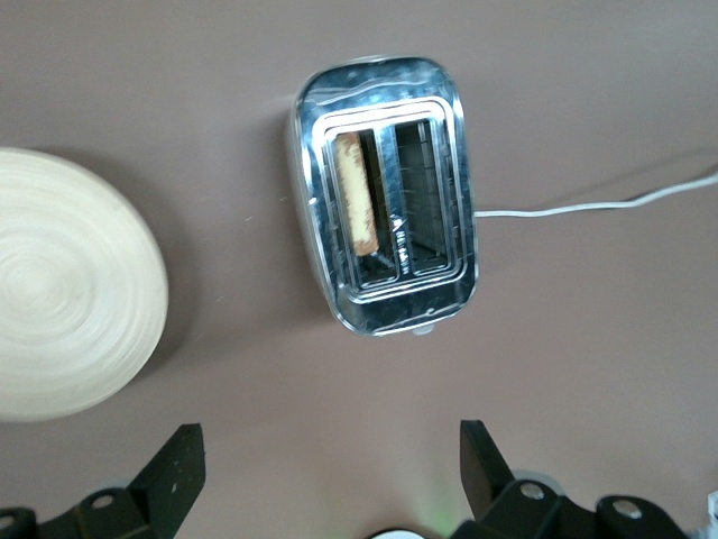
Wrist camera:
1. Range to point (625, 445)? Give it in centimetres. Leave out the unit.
75.8
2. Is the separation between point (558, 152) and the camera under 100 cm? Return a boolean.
True
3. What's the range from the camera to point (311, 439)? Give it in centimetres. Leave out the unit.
62.6
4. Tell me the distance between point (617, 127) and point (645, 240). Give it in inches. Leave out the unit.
7.3
